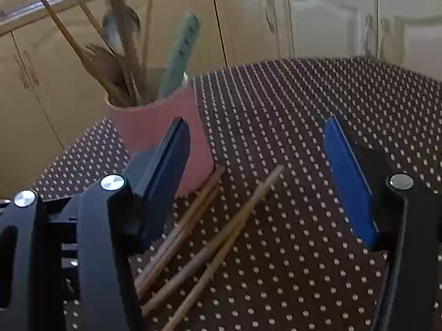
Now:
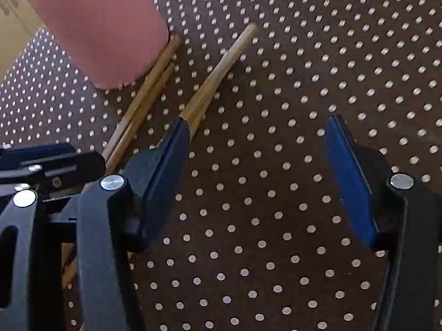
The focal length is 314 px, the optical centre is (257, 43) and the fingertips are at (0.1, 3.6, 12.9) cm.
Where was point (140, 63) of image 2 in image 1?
[192, 181]
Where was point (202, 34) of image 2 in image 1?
[241, 166]
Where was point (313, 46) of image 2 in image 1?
[322, 182]
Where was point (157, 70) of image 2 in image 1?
[207, 189]
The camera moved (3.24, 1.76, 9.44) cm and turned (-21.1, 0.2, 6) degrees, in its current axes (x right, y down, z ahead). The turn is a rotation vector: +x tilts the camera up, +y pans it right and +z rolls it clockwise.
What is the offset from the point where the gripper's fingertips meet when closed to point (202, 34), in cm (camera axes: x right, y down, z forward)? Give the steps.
Same point in image 1: (241, 166)
Lens distortion: small
With the camera's turn undone = (241, 166) rotated by (21.1, -0.2, -6) degrees = (247, 46)
Parallax in x = 247 - 202 = 45 px
Pixels from centre = 247 - 257 = -10 px
Depth = (focal length * move right - pixels from centre * move ahead) / parallax = (314 * 3.24 - (-10) * 9.44) / 45 = (1017.36 - (-94.4)) / 45 = 1111.76 / 45 = 24.7 cm
Right of the camera = (x - centre x) * depth / focal length = (202 - 257) * 24.7 / 314 = -4.3 cm
Down from the camera = (y - centre y) * depth / focal length = (34 - 43) * 24.7 / 314 = -0.7 cm
Offset = (right, down, depth) - fingertips = (-4.3, -0.7, 24.7) - (0.1, 3.6, 12.9) = (-4.4, -4.3, 11.8) cm
Would the fingertips close on that exact spot? no
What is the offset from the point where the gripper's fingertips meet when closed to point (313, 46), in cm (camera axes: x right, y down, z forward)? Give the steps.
Same point in image 1: (322, 182)
Lens distortion: too large to triangulate
Depth by eye: about 20.9 cm
Right of the camera = (x - centre x) * depth / focal length = (313 - 257) * 20.9 / 314 = 3.7 cm
Down from the camera = (y - centre y) * depth / focal length = (46 - 43) * 20.9 / 314 = 0.2 cm
Offset = (right, down, depth) - fingertips = (3.7, 0.2, 20.9) - (0.1, 3.6, 12.9) = (3.6, -3.4, 8.0) cm
Would the fingertips close on that exact spot? no
